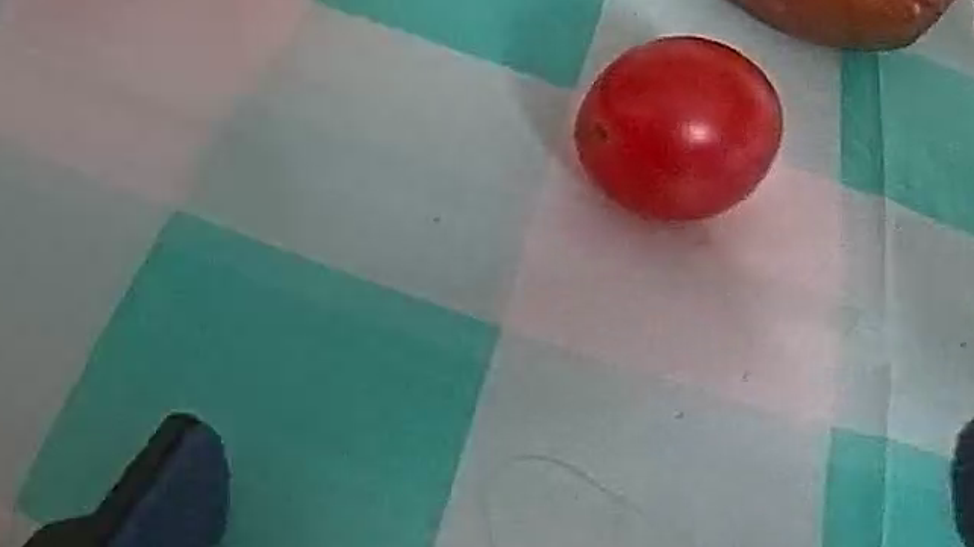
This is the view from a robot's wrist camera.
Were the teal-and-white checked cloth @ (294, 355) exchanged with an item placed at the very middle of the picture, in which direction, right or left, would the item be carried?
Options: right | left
left
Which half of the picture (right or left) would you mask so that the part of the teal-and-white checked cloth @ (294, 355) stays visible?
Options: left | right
right
